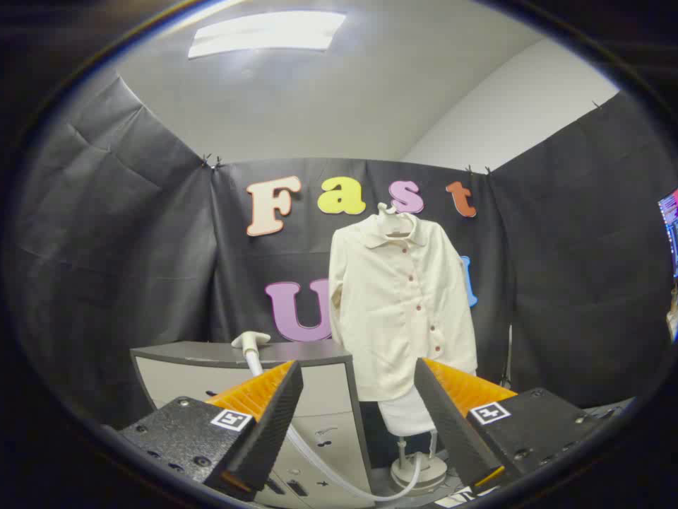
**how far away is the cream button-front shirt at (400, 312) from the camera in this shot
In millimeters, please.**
Approximately 590 millimeters.

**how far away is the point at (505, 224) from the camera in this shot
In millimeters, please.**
Approximately 1147 millimeters.

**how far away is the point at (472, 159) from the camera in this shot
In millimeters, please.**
Approximately 1423 millimeters.

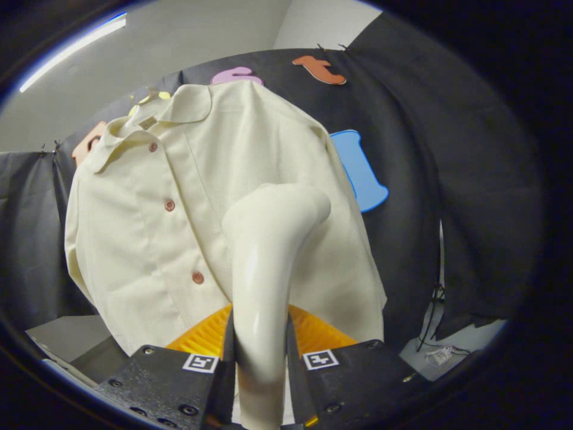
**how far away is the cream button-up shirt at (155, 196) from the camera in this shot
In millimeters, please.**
Approximately 177 millimeters.

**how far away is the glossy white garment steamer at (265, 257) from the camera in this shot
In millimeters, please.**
Approximately 109 millimeters.

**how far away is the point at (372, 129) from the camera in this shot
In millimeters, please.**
Approximately 601 millimeters.

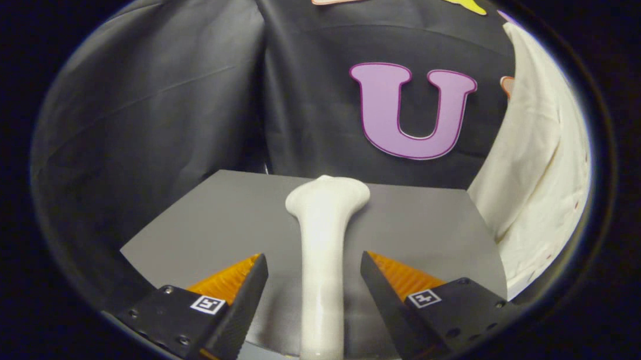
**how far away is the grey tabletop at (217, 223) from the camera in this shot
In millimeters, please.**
Approximately 226 millimeters.

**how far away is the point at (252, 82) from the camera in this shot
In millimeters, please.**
Approximately 396 millimeters.

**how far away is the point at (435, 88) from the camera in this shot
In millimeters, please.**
Approximately 373 millimeters.

